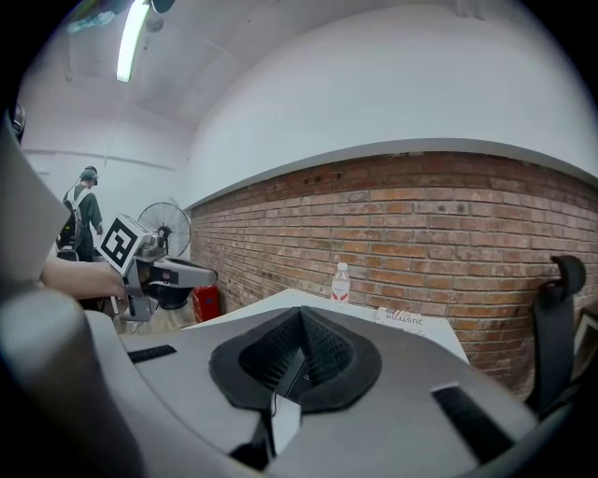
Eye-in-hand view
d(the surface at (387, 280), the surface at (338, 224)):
33.8 cm
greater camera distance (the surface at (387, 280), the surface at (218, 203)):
the surface at (218, 203)
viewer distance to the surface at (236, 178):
94.4 cm
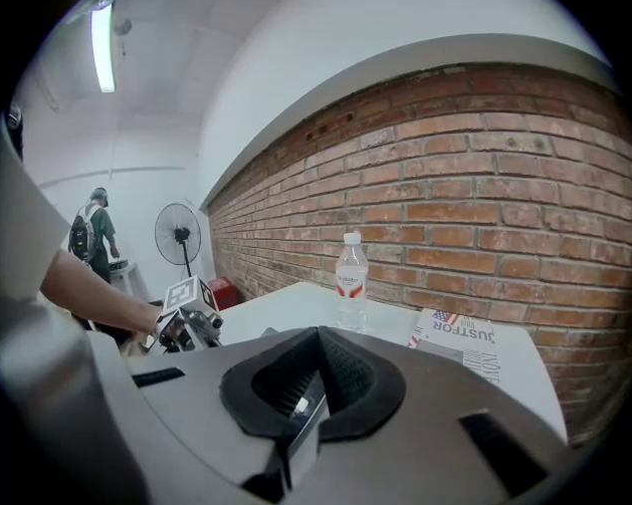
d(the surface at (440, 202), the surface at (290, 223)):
58.6 cm
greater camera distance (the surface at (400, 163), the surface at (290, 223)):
the surface at (290, 223)
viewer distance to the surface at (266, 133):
55.9 cm
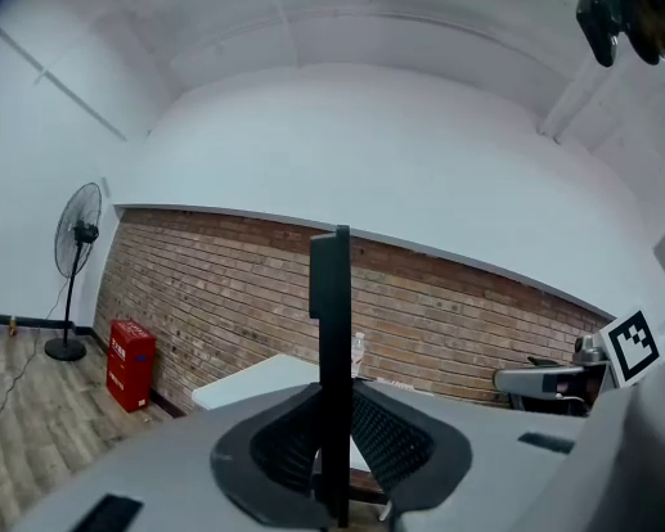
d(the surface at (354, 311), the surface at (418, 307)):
32.7 cm
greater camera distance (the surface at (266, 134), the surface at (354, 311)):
the surface at (266, 134)
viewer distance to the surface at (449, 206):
88.4 cm
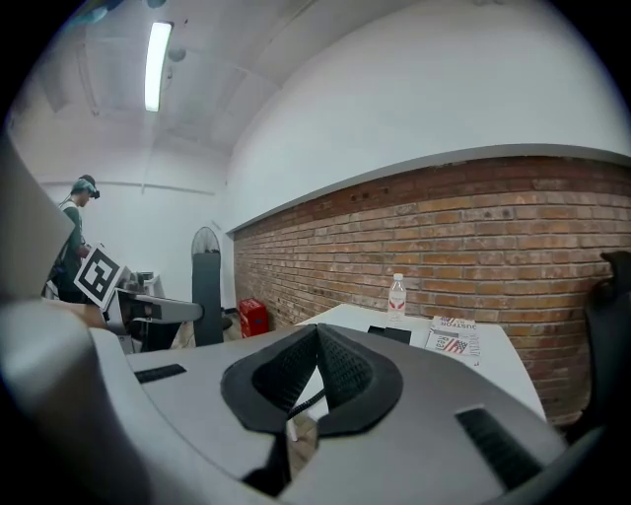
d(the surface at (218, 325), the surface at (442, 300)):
77.9 cm
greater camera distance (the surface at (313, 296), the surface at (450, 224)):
the surface at (313, 296)
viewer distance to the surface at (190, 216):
211.0 cm
